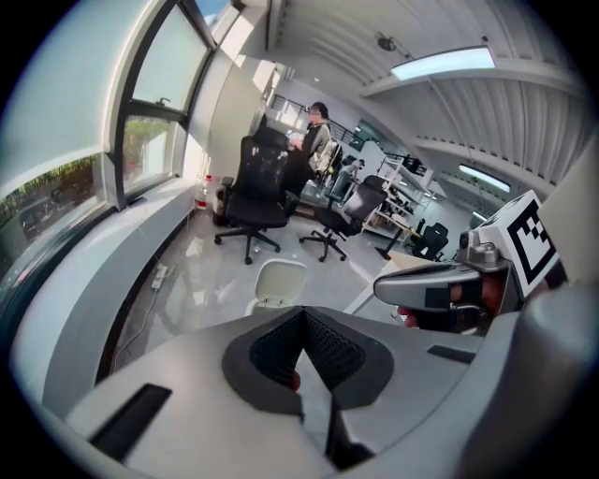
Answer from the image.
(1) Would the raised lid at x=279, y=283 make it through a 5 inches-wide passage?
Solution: no
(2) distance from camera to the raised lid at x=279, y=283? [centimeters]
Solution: 54.1
